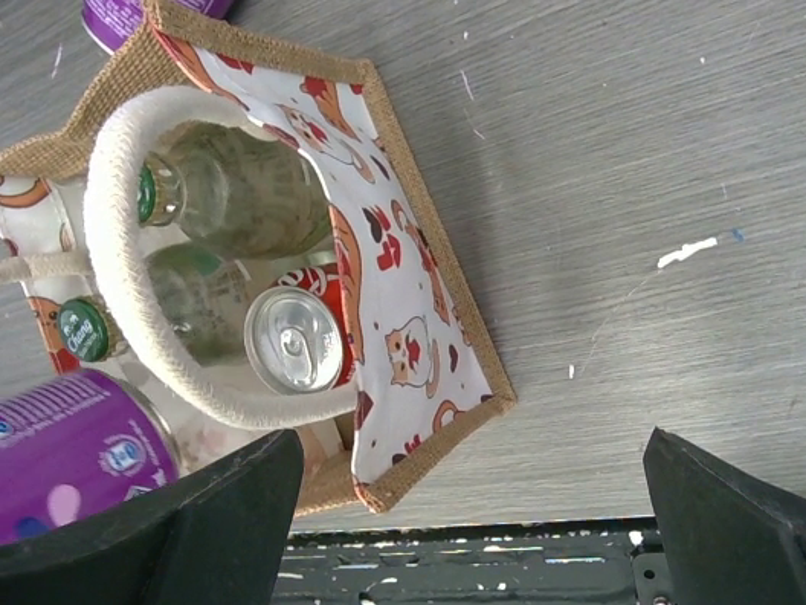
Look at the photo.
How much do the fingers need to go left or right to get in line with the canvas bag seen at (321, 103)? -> From here, 0.080 m left.
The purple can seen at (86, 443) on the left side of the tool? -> Yes.
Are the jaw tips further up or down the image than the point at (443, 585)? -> The jaw tips are further up in the image.
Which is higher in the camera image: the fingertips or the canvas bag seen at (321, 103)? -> The canvas bag seen at (321, 103) is higher in the camera image.
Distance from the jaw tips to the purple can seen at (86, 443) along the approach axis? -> Approximately 0.030 m.
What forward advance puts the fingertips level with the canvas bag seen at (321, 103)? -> The canvas bag seen at (321, 103): 0.222 m.
